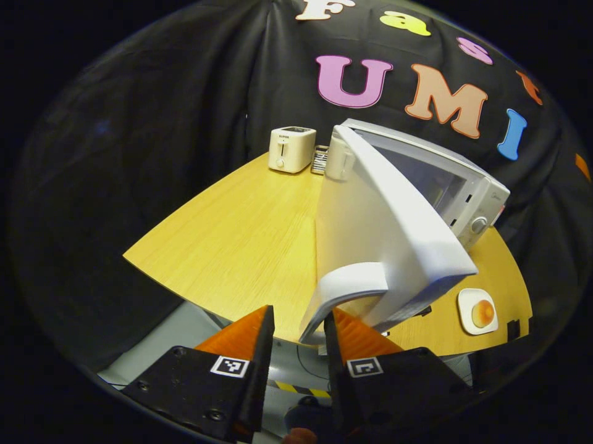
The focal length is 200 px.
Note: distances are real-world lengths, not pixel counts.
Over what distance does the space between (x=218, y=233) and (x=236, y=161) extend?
64.9 centimetres

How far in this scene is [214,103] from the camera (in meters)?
0.607

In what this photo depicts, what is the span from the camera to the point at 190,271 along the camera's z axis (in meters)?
0.300

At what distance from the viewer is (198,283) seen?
0.285m

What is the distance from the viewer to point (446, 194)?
0.353 meters

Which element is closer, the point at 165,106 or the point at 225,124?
the point at 165,106

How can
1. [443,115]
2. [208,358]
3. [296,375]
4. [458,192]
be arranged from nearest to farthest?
[208,358] → [458,192] → [443,115] → [296,375]

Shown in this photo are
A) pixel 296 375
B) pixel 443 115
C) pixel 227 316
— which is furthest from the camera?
pixel 296 375

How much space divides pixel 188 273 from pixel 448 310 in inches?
19.40

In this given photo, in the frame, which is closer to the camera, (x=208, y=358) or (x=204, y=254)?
(x=208, y=358)

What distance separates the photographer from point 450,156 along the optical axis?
0.939 feet

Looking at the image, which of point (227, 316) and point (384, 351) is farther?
point (227, 316)

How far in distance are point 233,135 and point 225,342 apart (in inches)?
37.18

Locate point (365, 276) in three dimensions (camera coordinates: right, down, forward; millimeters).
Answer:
(38, 34, 100)

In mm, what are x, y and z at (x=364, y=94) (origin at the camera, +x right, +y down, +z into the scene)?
(261, -567, 583)

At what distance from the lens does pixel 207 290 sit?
27.7cm

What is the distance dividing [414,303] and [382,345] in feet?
0.106

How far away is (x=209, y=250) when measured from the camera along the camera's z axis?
0.351m

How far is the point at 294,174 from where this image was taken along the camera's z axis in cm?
68.2

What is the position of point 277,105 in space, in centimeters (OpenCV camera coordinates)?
(-8.6, -58.7, 72.6)

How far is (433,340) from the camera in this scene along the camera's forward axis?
0.211 meters

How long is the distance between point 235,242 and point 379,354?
0.352m

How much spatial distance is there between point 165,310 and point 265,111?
1169 mm
